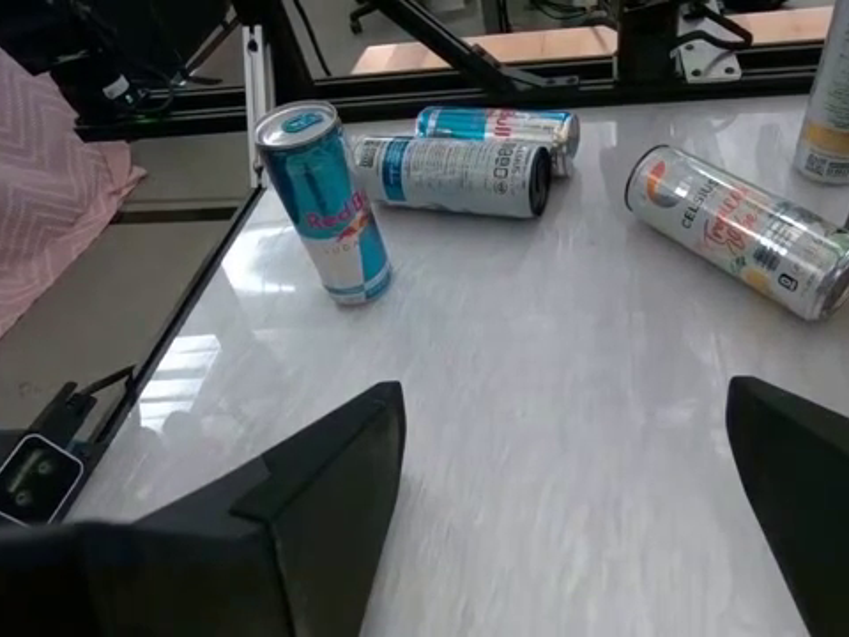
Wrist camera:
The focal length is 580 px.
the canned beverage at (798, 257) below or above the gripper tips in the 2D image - Above
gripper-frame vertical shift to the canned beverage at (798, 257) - 3.0 cm down
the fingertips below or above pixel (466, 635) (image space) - Above
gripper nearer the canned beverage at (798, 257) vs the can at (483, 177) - The canned beverage
